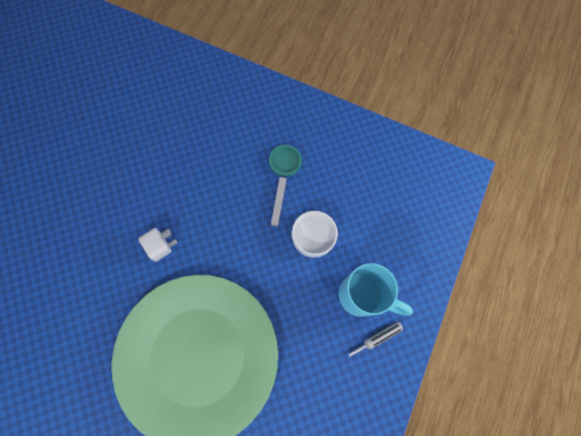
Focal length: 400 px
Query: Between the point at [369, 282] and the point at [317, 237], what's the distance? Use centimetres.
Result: roughly 11.3 cm
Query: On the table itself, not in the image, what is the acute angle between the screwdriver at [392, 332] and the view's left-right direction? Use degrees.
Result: roughly 28°
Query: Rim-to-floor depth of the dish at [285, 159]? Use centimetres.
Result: roughly 0.8 cm
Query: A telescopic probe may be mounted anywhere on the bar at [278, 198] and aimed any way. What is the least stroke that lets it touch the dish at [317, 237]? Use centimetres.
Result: roughly 2.6 cm
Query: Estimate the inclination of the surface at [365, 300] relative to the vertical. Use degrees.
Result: roughly 90°
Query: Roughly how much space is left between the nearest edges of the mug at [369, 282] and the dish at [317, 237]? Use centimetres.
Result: roughly 5.0 cm
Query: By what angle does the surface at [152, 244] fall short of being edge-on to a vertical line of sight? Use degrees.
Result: roughly 89°
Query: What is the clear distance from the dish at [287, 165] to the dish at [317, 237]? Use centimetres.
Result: roughly 7.8 cm
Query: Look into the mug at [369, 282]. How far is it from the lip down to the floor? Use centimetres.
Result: roughly 9.1 cm
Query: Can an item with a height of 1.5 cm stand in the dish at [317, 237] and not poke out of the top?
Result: yes
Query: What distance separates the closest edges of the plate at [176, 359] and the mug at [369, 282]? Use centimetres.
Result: roughly 11.6 cm
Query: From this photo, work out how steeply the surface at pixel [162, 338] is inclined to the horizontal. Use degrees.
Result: roughly 1°
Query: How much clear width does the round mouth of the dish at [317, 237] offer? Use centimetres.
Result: roughly 7.0 cm
